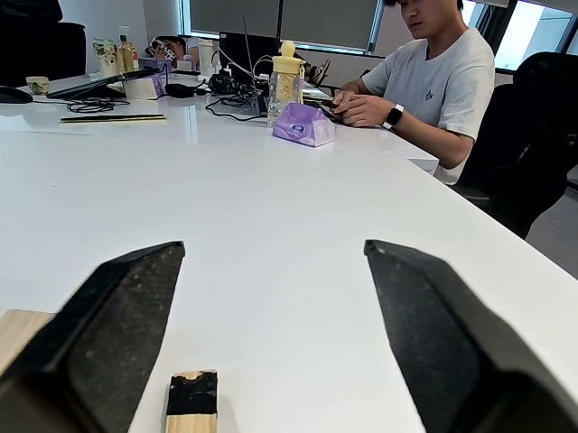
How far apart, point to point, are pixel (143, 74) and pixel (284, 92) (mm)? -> About 423 mm
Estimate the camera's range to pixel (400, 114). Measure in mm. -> About 768 mm
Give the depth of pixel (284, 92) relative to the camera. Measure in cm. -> About 65.8 cm
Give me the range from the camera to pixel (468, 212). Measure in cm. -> About 37.1 cm
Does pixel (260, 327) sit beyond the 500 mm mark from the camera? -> Nope
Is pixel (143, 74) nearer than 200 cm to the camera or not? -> Yep
